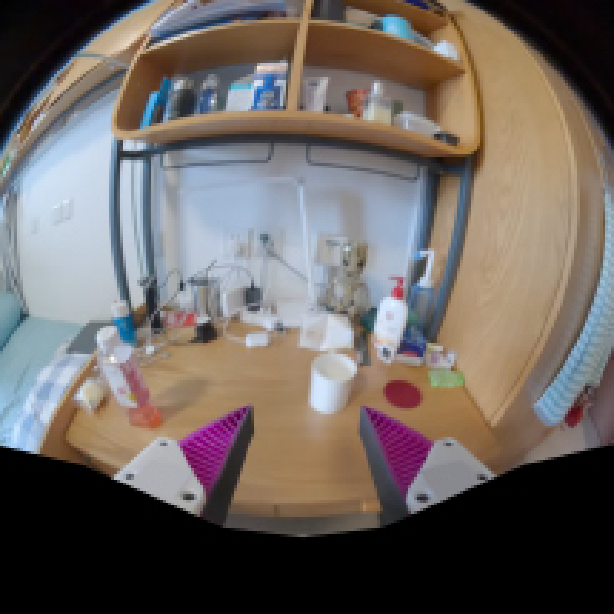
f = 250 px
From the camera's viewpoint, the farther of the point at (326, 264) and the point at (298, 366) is the point at (326, 264).
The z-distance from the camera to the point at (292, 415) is four hundred fifteen millimetres.
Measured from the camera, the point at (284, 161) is six hundred one millimetres away.
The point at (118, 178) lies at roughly three hundred ninety-three millimetres from the camera.
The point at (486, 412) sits three hundred ninety-five millimetres from the camera.
